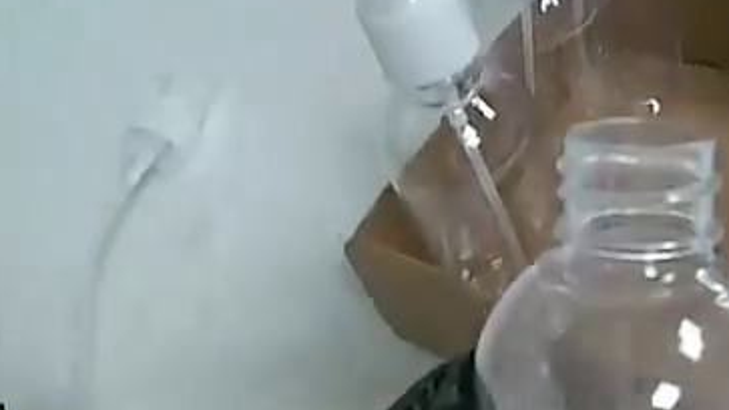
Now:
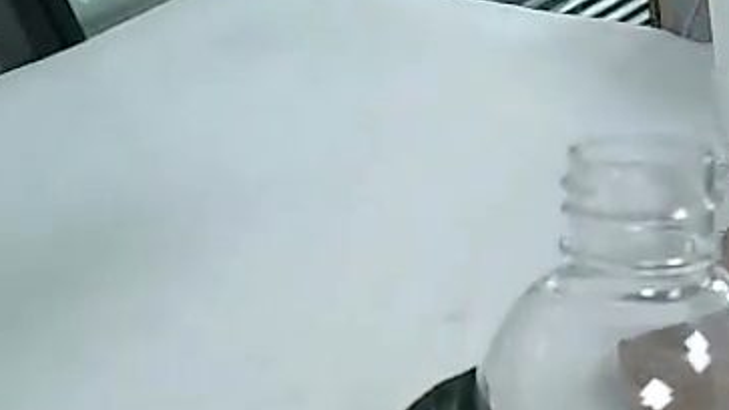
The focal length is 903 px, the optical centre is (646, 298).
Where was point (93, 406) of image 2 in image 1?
out of view
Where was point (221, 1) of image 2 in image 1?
out of view
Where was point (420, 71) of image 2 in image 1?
out of view
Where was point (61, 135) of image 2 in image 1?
out of view
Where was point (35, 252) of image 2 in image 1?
out of view
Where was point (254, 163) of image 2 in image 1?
out of view
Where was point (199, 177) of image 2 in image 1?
out of view
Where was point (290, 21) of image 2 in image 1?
out of view
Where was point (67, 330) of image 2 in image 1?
out of view
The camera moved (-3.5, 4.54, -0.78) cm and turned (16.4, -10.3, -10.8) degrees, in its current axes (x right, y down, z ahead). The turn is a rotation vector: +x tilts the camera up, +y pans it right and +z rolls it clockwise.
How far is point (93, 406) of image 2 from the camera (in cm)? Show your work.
In image 1: out of view, so can't triangulate
Depth ≈ 34.5 cm
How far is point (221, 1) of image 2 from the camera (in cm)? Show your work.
In image 1: out of view, so can't triangulate
Depth ≈ 73.9 cm
